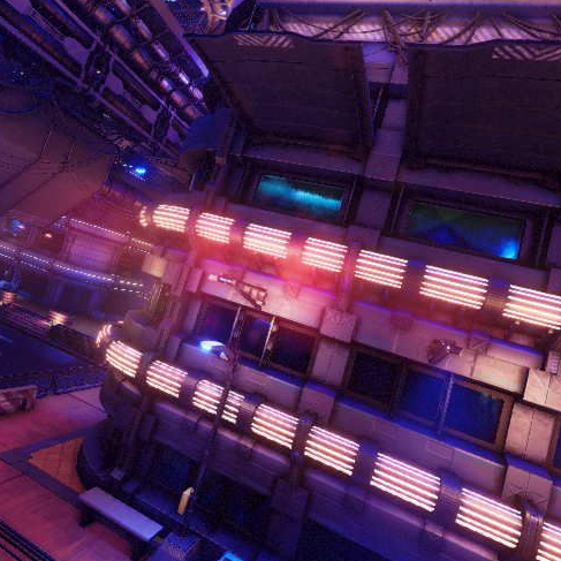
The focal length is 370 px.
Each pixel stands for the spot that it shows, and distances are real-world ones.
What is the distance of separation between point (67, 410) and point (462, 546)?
15904mm

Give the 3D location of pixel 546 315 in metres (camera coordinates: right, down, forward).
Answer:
(5.88, 0.73, 8.24)

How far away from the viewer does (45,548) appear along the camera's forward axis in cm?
960

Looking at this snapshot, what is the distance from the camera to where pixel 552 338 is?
861 centimetres

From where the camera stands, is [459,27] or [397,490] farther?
[459,27]

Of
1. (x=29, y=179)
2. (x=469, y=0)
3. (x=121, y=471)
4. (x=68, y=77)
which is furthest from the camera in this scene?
(x=29, y=179)

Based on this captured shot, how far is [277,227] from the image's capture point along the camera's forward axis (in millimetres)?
11308

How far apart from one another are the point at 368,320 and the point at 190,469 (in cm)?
683

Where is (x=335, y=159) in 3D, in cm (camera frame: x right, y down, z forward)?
(168, -372, 1102)

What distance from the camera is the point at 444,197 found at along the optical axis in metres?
10.4

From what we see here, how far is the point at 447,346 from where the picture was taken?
22.0 ft

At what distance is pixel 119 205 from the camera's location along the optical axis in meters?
27.0

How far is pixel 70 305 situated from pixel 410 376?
3663cm

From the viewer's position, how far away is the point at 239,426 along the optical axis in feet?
33.0

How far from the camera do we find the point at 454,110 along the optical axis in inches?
312

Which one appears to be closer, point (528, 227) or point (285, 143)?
point (528, 227)

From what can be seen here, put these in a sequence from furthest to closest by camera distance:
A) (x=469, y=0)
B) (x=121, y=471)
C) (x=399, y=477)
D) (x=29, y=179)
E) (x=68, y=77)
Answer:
(x=29, y=179), (x=68, y=77), (x=121, y=471), (x=469, y=0), (x=399, y=477)

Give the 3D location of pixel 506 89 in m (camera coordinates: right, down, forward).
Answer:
(4.33, -3.69, 6.84)

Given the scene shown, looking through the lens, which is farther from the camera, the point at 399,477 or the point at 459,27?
the point at 459,27

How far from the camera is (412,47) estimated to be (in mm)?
6408

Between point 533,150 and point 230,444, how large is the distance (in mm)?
10936

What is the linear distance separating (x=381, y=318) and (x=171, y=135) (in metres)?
18.2

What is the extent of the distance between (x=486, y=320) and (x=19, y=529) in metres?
13.0
